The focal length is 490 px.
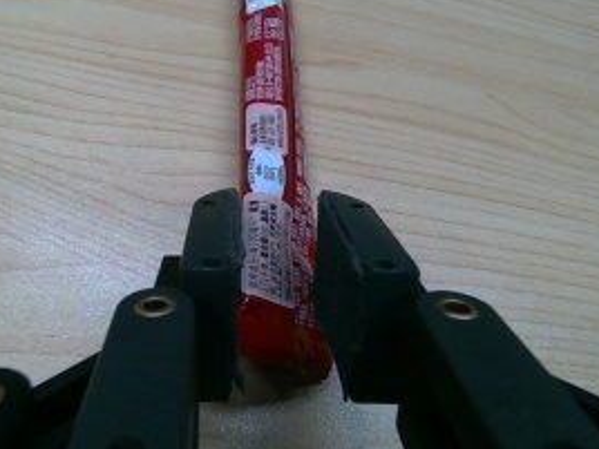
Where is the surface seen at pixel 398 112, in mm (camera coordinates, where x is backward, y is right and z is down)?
(-159, 31, -36)

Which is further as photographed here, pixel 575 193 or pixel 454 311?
pixel 575 193

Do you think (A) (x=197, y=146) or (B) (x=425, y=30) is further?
(B) (x=425, y=30)

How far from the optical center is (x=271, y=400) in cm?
10.3

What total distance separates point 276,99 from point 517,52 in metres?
0.10

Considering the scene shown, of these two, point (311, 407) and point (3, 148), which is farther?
point (3, 148)

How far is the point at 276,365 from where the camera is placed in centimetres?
9.2

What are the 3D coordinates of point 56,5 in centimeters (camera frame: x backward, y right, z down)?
(-16.0, -8.5, -7.7)

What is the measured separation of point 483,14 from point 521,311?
4.90 inches

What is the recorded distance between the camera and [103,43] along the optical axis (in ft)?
0.50

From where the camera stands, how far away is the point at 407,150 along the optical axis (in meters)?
0.15

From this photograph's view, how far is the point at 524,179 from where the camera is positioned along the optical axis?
15.2 cm

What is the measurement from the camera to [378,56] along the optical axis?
6.78 inches

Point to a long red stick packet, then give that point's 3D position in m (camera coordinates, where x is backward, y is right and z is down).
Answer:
(267,92), at (-0.135, -0.009, -0.037)

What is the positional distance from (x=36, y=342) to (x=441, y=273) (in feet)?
0.32

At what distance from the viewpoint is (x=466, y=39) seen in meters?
0.18

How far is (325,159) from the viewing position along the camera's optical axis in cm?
14.3

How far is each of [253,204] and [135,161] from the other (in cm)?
4.9
